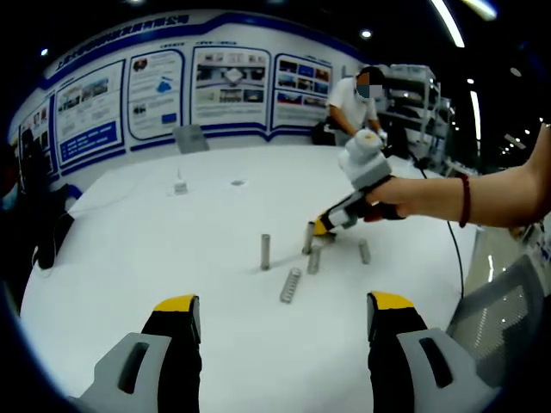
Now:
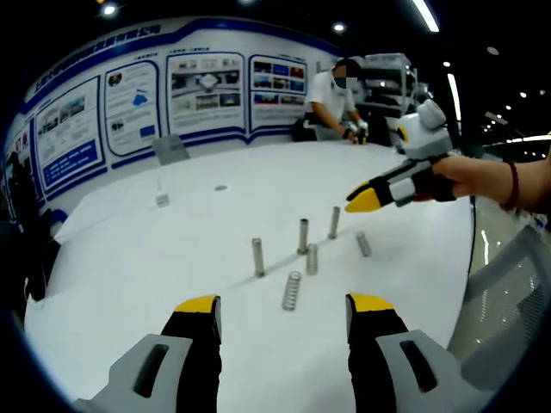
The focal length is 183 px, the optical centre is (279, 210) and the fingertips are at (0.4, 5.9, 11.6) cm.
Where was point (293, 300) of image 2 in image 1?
[291, 294]
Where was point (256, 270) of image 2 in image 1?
[262, 263]
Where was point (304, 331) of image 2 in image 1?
[297, 324]
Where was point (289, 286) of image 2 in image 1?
[289, 280]
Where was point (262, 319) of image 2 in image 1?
[261, 308]
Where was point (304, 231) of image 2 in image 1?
[310, 232]
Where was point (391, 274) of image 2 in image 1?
[385, 283]
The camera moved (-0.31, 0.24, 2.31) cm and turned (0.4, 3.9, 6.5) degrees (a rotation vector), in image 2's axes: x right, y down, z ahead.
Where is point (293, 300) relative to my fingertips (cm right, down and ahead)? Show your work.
Same point in image 1: (291, 294)
Lens distortion: small
With the camera's turn undone = (291, 294) rotated by (-0.4, -3.9, -6.5) degrees = (288, 294)
Parallax in y = 294 - 300 = -6 px, too small to triangulate
Estimated depth ≈ 19.7 cm
Right of the camera ≈ 1.6 cm
Down from the camera ≈ 10.6 cm
From the fingertips = (right, down, depth) - fingertips = (1.6, 10.6, 19.7) - (0.4, 5.9, 11.6) = (1.2, 4.7, 8.1) cm
If I closed now, would that point be between the fingertips? no
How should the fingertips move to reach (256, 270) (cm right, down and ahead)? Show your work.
Same point in image 1: (262, 263)
Lens distortion: small
With the camera's turn undone = (262, 263) rotated by (-0.4, -3.9, -6.5) degrees = (256, 267)
Parallax in y = 267 - 270 = -3 px, too small to triangulate
Estimated depth ≈ 22.9 cm
Right of the camera ≈ -3.0 cm
Down from the camera ≈ 7.8 cm
From the fingertips = (right, down, depth) - fingertips = (-3.0, 7.8, 22.9) - (0.4, 5.9, 11.6) = (-3.4, 1.9, 11.3) cm
If I closed now, would that point be between the fingertips? no
